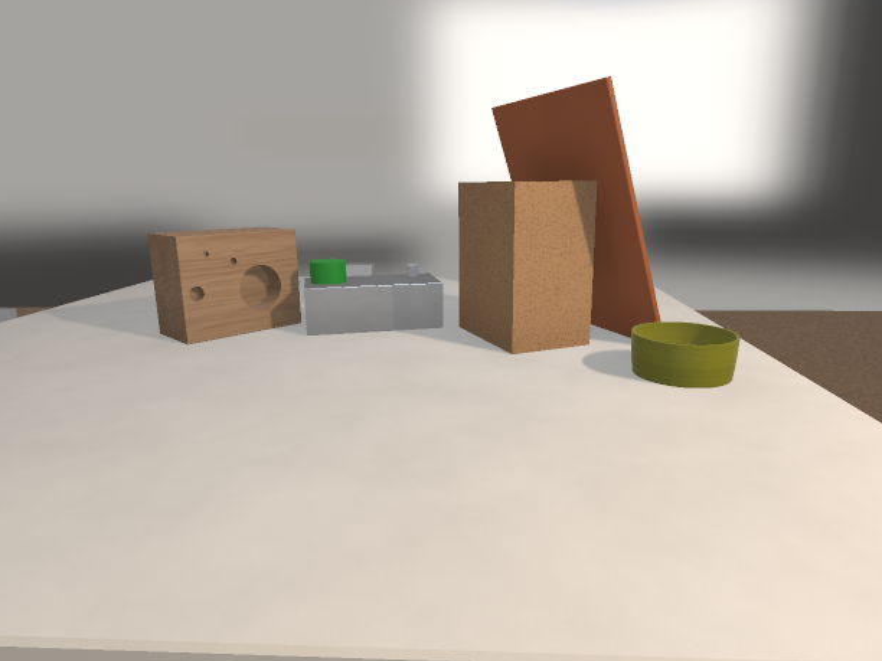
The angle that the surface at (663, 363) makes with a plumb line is 4 deg.
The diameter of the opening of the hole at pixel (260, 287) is 41 millimetres.
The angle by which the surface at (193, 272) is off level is 90 deg.
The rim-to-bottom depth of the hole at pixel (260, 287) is 22 millimetres.
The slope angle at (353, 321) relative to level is 90 deg.
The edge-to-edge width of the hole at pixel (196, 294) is 13 millimetres.
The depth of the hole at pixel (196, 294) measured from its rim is 10 millimetres.
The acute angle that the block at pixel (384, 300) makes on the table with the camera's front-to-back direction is 79 deg.
